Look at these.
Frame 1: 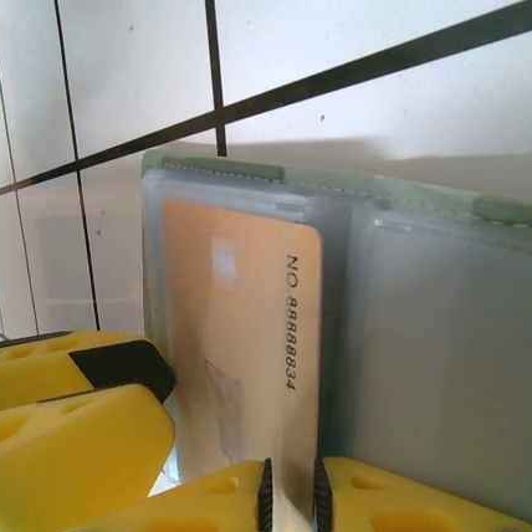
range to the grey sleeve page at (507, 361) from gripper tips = 1.9 inches
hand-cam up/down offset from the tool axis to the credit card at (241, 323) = Up by 0.8 inches
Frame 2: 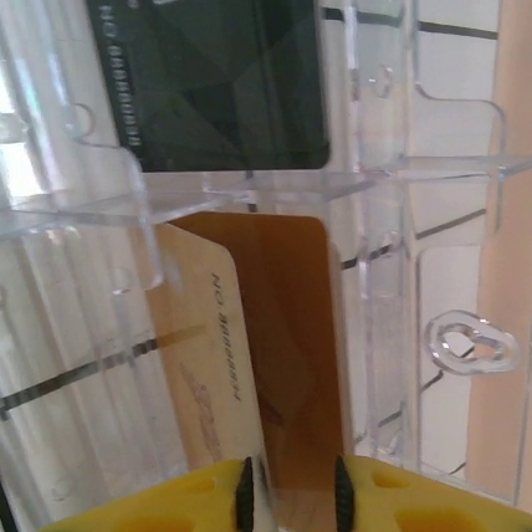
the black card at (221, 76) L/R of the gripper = Left
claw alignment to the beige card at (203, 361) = Left by 0.8 inches / up by 0.4 inches
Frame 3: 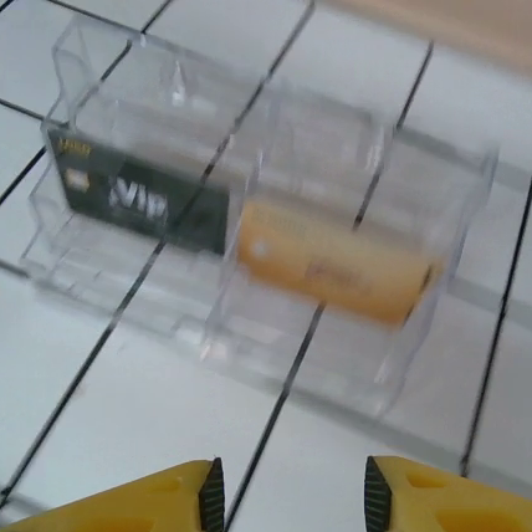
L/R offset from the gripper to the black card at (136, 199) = Left by 2.9 inches
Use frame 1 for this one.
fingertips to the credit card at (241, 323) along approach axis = 1.0 inches
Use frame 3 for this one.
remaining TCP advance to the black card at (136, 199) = 6.5 inches
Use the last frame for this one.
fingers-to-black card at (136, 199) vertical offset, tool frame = Up by 0.5 inches
